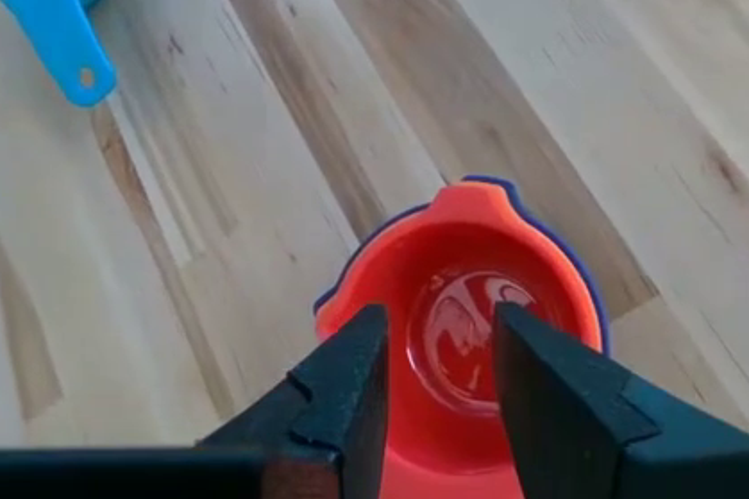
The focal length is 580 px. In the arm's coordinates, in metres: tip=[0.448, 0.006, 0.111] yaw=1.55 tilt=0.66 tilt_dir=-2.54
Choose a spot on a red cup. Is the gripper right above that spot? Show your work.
Red cup: at (490, 249)
Spot straight below the gripper: (551, 323)
Gap right in the image: about -0.008 m
Gap up in the image: about 0.022 m
Image right, in the arm's axes = (cos(yaw), sin(yaw)) = (cos(1.55), sin(1.55)) = (0.021, 1.000)
Image up, in the arm's axes = (-sin(yaw), cos(yaw)) = (-1.000, 0.021)
Move = gap right * image right + gap up * image up = -0.008 * (0.021, 1.000) + 0.022 * (-1.000, 0.021) = (-0.022, -0.008) m
Target = tip + move = (0.448, 0.006) + (-0.022, -0.008) = (0.426, -0.002) m
Length of the move = sqrt((-0.022)^2 + (-0.008)^2) = 0.023 m
Lined up (within 0.02 m)? 0.023 >= 0.02, so no
